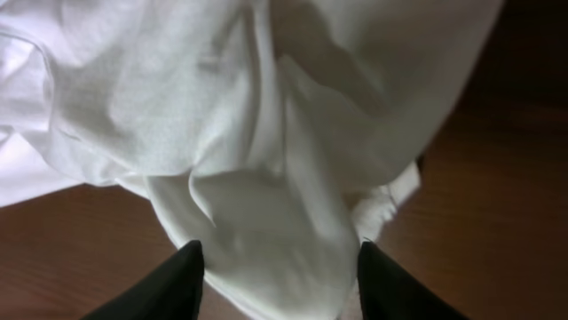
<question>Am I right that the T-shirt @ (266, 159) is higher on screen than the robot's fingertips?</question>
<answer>yes</answer>
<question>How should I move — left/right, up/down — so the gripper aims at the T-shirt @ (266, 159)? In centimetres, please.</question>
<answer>0.8 cm to the left, 0.9 cm up</answer>
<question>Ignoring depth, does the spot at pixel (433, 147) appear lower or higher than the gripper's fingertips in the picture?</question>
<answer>higher</answer>
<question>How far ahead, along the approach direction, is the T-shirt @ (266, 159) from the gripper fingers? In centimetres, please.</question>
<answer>6.3 cm</answer>
